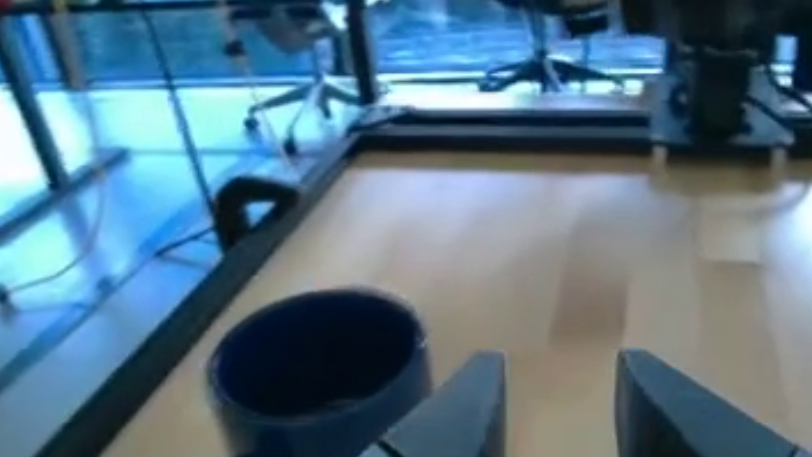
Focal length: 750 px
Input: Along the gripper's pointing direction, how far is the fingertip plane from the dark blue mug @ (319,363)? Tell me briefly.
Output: About 27.5 centimeters along the axis.
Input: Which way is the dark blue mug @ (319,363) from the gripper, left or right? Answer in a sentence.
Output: I'm going with left.
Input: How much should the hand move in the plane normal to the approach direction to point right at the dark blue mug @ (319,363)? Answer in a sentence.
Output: The gripper should go 9.4 centimeters to the left and 14.4 centimeters down.
